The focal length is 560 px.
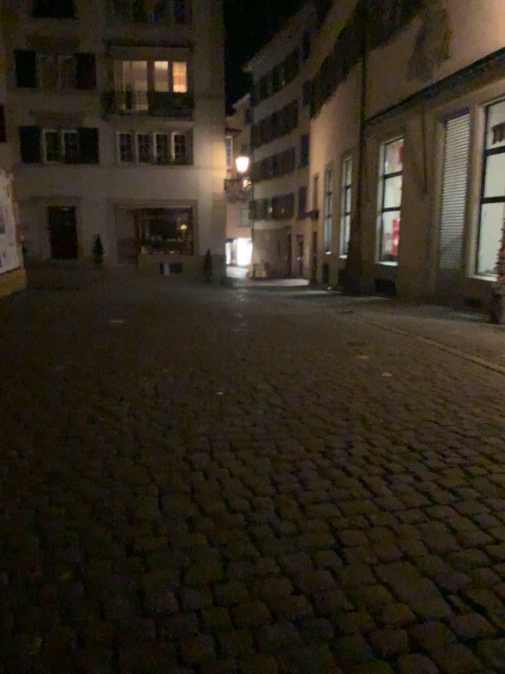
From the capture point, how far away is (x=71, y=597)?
2.06 meters

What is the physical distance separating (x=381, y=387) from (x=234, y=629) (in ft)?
10.6

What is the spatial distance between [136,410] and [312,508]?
6.00 feet

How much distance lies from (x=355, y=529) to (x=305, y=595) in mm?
575

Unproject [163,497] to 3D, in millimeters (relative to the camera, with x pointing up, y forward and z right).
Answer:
(-855, 2869, -450)

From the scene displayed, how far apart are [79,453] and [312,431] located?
1.54 metres

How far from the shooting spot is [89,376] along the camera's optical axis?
4.94m

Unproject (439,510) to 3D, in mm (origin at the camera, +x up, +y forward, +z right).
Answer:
(-887, 2758, 920)

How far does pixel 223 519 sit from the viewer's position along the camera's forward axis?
267cm

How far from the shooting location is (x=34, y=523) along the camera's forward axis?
2598 millimetres

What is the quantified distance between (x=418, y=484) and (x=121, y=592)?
5.62ft

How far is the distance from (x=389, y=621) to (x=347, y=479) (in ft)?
3.84

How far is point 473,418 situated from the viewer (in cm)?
421

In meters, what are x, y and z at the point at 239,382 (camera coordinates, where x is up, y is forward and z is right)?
(-0.46, 5.00, -0.11)

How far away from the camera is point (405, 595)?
2.12 meters

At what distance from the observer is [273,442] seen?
3.67m

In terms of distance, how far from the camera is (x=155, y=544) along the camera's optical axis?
2.43m

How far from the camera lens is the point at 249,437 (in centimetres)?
376
